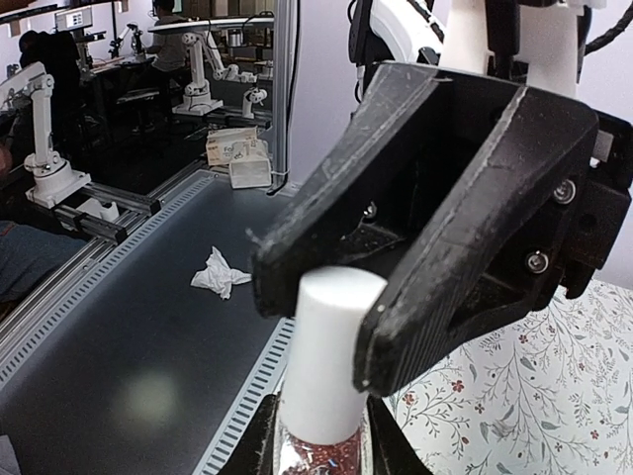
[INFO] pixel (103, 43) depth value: 2.589 meters.
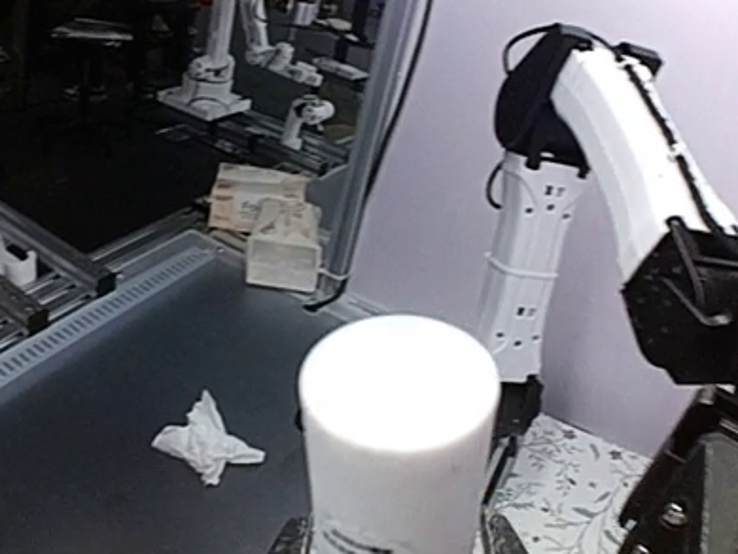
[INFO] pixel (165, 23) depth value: 3.183 meters.
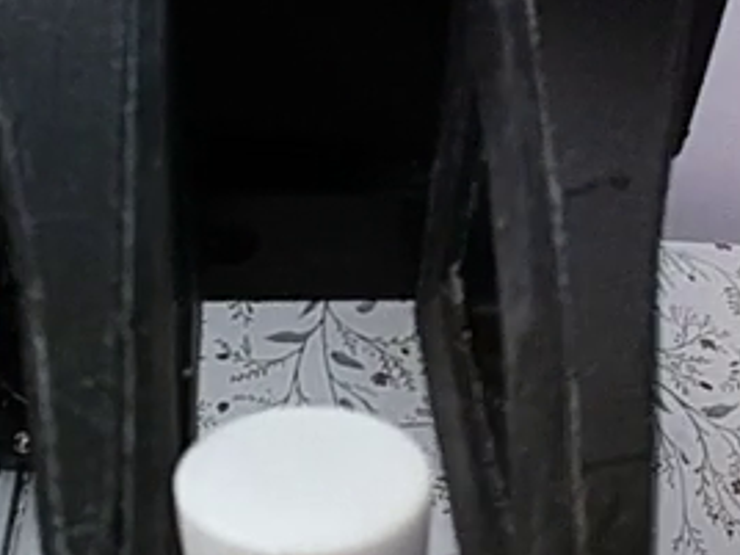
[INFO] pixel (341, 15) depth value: 0.100 meters.
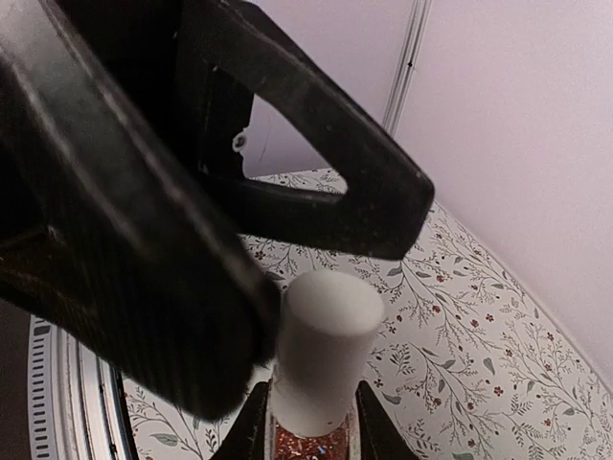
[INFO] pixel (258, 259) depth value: 0.530 meters.
